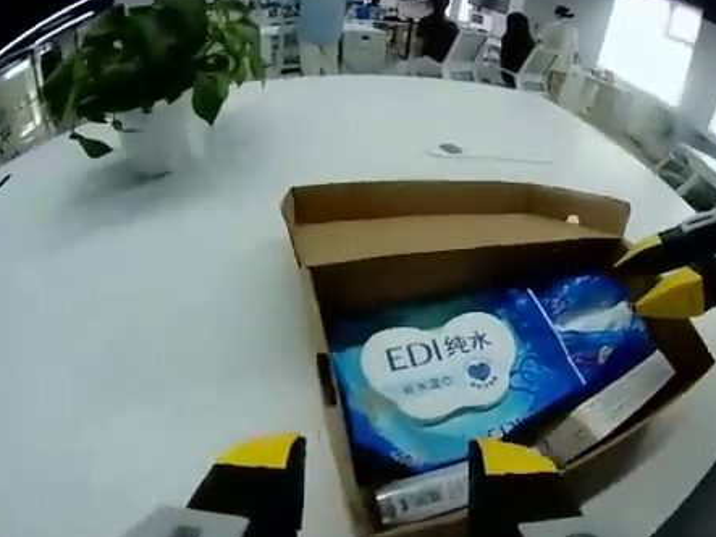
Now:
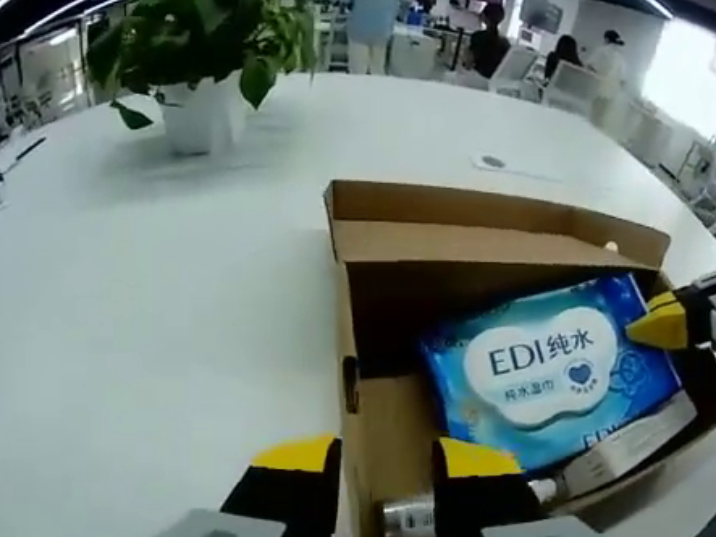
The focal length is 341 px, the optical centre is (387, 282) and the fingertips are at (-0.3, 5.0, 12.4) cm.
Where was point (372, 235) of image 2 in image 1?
[334, 236]
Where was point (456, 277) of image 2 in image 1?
[418, 269]
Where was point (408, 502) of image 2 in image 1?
[397, 487]
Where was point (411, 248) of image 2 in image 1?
[373, 245]
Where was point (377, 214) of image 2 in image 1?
[337, 215]
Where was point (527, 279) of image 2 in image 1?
[492, 261]
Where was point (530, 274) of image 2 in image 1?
[495, 256]
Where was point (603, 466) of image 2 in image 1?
[584, 432]
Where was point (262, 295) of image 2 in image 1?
[234, 307]
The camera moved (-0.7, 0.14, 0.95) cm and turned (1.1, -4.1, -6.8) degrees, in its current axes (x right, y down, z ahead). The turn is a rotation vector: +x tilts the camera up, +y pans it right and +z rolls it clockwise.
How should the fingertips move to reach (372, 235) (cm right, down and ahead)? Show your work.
Same point in image 1: (334, 236)
Lens distortion: small
Corrected for the turn = (334, 236) rotated by (-1.1, 4.1, 6.8) degrees = (364, 239)
Disparity in x = 364 - 372 = -8 px, too small to triangulate
Depth ≈ 26.4 cm
Right of the camera = (x - centre x) × depth / focal length = (372 - 387) × 26.4 / 341 = -1.2 cm
Down from the camera = (y - centre y) × depth / focal length = (235 - 282) × 26.4 / 341 = -3.6 cm
Offset = (right, down, depth) - fingertips = (-1.2, -3.6, 26.4) - (-0.3, 5.0, 12.4) = (-0.9, -8.6, 14.0) cm
Between the fingers? no
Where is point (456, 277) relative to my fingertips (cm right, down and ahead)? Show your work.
Same point in image 1: (418, 269)
Lens distortion: too large to triangulate
Depth ≈ 21.5 cm
Right of the camera = (x - centre x) × depth / focal length = (456 - 387) × 21.5 / 341 = 4.4 cm
Down from the camera = (y - centre y) × depth / focal length = (277 - 282) × 21.5 / 341 = -0.3 cm
Offset = (right, down, depth) - fingertips = (4.4, -0.3, 21.5) - (-0.3, 5.0, 12.4) = (4.7, -5.3, 9.1) cm
Between the fingers? no
